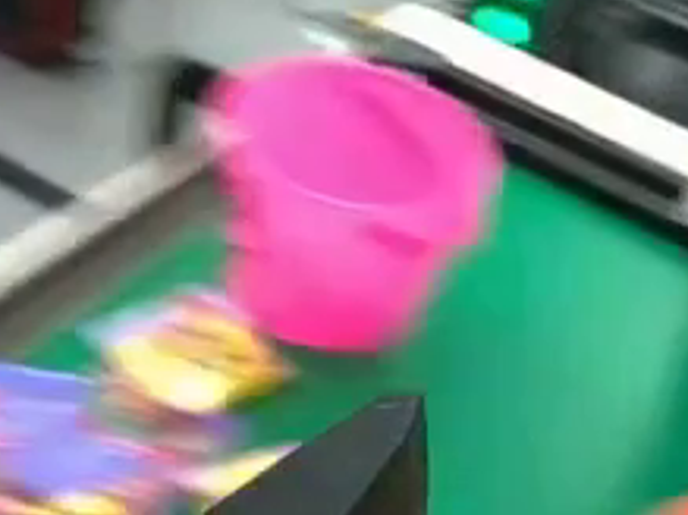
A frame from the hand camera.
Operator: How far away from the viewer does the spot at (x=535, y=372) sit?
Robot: Its depth is about 612 mm.
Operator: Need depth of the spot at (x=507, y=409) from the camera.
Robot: Depth: 582 mm.
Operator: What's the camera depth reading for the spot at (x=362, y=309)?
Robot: Its depth is about 580 mm.
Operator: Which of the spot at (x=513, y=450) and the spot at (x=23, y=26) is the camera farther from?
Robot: The spot at (x=23, y=26) is further.
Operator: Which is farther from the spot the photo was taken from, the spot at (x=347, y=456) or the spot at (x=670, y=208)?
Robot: The spot at (x=670, y=208) sits farther back.
